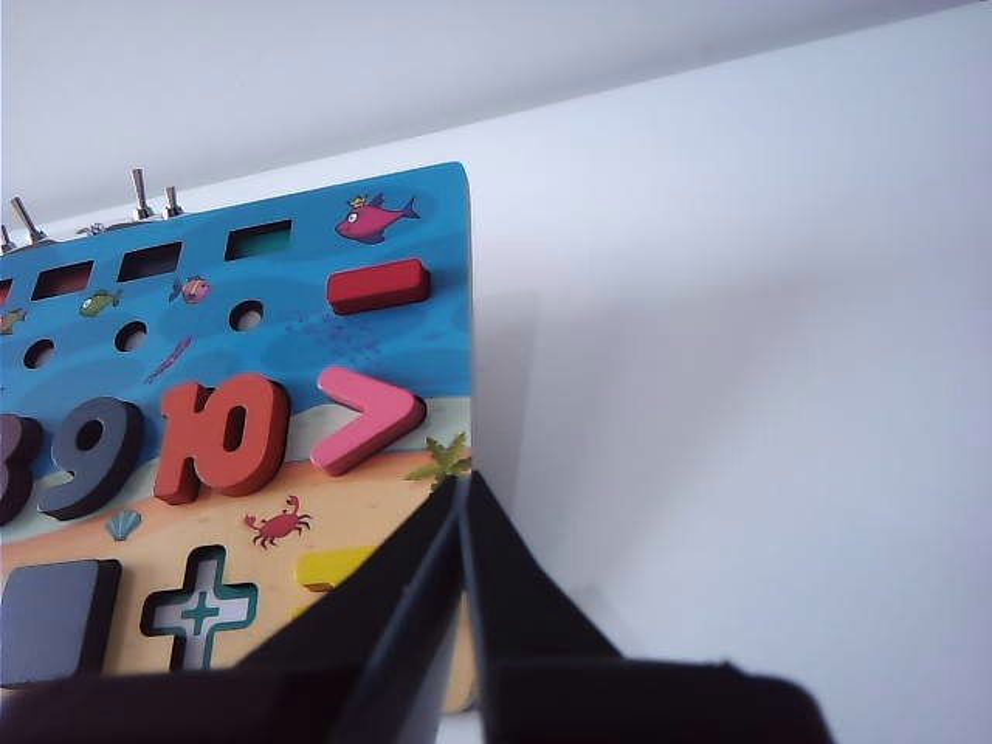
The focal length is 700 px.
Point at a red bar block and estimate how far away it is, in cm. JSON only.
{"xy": [397, 282], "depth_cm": 22.2}
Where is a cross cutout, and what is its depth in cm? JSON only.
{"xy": [208, 605], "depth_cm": 19.9}
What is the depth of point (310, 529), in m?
0.198
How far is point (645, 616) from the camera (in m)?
0.189
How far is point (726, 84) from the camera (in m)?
0.449
